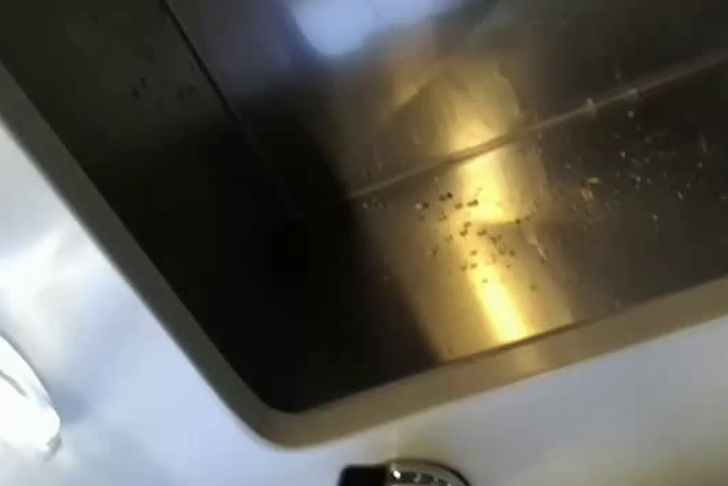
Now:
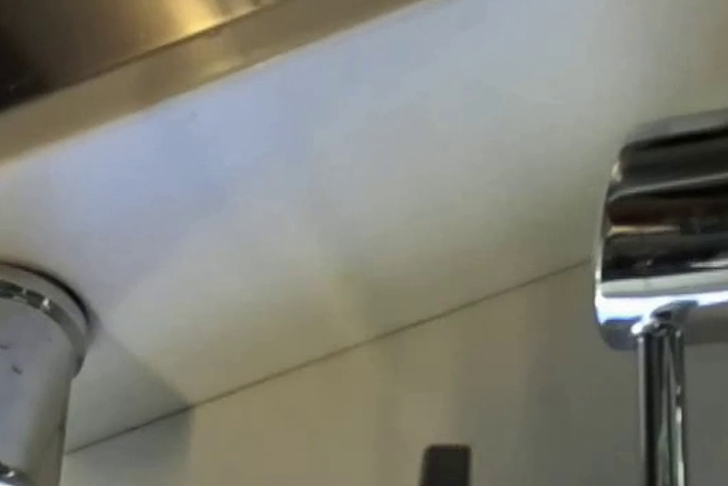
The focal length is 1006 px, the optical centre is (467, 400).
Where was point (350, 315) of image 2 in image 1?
out of view
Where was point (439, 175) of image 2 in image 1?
[723, 418]
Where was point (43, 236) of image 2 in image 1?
[457, 447]
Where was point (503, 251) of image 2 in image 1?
out of view
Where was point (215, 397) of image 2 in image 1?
out of view
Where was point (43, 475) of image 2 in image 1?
out of view
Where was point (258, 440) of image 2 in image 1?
out of view
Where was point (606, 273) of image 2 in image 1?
out of view
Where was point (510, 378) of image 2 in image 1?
out of view
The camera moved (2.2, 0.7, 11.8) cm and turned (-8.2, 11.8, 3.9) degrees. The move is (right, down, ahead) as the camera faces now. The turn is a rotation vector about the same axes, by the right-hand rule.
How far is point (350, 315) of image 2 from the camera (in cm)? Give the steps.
Match in image 1: out of view, so can't triangulate
Depth ≈ 28.5 cm
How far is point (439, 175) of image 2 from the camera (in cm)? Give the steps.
Match in image 1: (723, 418)
Lens distortion: small
Corrected for the turn = (723, 418) rotated by (8.2, -11.8, -3.9) degrees = (507, 264)
Shift in y = 264 - 175 = 89 px
Pixels from centre = 264 - 400 = -136 px
Depth = (focal length · move down - pixels from centre · move ahead) / shift = (1006 · 0.7 - (-136) · 11.8) / 89 = (704.2 - (-1604.8)) / 89 = 2309 / 89 = 25.9 cm
